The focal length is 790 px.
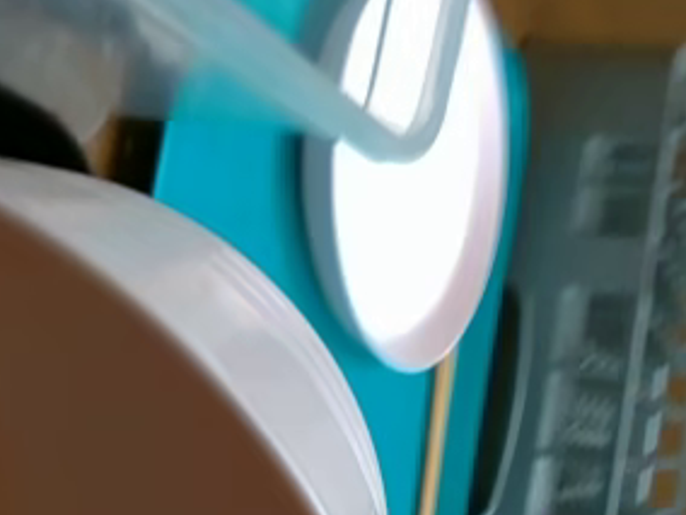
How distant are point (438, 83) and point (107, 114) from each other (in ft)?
0.324

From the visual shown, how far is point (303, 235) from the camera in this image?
307 mm

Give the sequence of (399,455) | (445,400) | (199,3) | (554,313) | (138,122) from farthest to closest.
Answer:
(554,313)
(445,400)
(399,455)
(138,122)
(199,3)

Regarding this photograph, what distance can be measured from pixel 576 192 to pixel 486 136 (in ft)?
0.275

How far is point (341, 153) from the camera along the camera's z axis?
324 millimetres

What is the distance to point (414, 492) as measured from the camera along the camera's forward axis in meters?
0.420

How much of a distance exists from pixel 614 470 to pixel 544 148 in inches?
7.99

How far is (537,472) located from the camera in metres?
0.458

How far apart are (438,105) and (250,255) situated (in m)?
0.131

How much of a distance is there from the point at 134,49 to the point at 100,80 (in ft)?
0.067

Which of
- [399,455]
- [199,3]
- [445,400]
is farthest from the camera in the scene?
[445,400]

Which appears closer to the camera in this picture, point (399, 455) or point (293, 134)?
point (293, 134)

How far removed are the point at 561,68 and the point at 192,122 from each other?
32.7 centimetres

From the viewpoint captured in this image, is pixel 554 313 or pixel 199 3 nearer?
pixel 199 3

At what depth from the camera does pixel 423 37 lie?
0.166m

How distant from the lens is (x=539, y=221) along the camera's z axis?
0.490m

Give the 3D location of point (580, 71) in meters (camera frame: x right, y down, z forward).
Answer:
(0.151, -0.117, 0.500)

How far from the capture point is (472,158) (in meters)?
0.438

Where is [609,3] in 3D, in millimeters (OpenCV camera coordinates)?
(234, -220, 691)

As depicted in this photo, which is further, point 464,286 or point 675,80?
point 675,80

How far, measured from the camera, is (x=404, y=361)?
35.9 centimetres

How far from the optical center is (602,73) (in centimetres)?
49.3

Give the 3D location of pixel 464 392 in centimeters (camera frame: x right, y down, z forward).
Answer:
(7.3, 8.1, 46.2)
